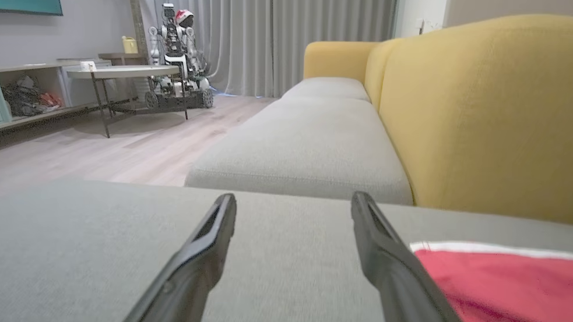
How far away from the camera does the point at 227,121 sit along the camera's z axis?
104.70 inches

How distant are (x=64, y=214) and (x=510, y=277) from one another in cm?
56.3

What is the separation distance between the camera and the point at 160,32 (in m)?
2.87

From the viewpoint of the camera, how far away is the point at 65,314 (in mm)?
258

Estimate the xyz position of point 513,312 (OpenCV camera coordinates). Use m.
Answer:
(0.155, 0.103, 0.183)

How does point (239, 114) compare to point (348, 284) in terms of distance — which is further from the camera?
point (239, 114)

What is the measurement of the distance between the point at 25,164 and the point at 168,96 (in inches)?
61.69

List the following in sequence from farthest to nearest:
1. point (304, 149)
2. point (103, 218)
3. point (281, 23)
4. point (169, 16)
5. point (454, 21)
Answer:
1. point (281, 23)
2. point (169, 16)
3. point (454, 21)
4. point (304, 149)
5. point (103, 218)

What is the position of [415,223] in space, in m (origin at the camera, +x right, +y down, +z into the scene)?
(0.186, 0.091, 0.408)

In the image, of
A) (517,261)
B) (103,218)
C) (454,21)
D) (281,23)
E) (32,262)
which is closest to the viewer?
(517,261)

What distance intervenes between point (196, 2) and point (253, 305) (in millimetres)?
4355

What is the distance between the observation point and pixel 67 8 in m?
2.66

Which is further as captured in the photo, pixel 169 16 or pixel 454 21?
pixel 169 16

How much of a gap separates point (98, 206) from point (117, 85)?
3302 millimetres

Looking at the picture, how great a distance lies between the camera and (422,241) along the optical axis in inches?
14.31

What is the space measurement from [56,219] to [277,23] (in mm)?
3788

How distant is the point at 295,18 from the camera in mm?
3665

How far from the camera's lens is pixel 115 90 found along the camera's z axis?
125.37 inches

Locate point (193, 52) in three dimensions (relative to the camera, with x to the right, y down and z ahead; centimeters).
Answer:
(-97.8, -114.1, 307.9)

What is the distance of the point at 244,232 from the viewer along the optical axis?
37.7 centimetres

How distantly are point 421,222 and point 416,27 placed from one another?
230.6 centimetres

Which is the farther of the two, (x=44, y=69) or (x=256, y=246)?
(x=44, y=69)

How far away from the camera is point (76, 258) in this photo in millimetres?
329
